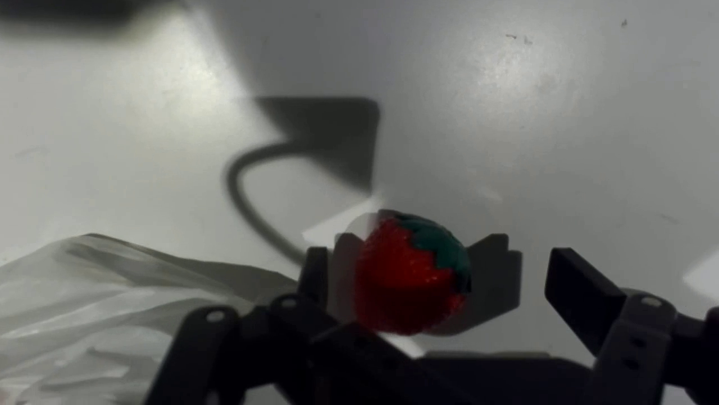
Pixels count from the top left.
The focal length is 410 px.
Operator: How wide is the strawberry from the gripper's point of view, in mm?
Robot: 44 millimetres.
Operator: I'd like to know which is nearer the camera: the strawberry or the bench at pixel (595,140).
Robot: The strawberry.
